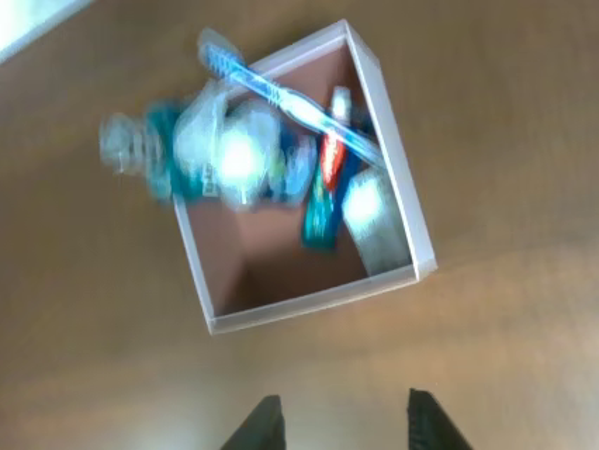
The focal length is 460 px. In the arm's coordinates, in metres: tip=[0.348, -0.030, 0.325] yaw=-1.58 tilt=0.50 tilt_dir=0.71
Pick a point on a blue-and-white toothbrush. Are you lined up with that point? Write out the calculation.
Blue-and-white toothbrush: at (220, 56)
Spot straight below the gripper: (461, 270)
Offset right in the picture ≈ -0.184 m
Offset up in the picture ≈ 0.174 m
Picture right, in the arm's axes = (cos(yaw), sin(yaw)) = (cos(-1.58), sin(-1.58)) = (-0.009, -1.000)
Picture up, in the arm's axes = (-sin(yaw), cos(yaw)) = (1.000, -0.009)
Move = offset right × picture right + offset up × picture up = -0.184 × (-0.009, -1.000) + 0.174 × (1.000, -0.009) = (0.176, 0.182) m
Target = tip + move = (0.348, -0.030) + (0.176, 0.182) = (0.524, 0.152) m
Length of the move = √(0.176² + 0.182²) = 0.253 m
Lined up (within 0.02 m)? 0.253 ≥ 0.02, so no
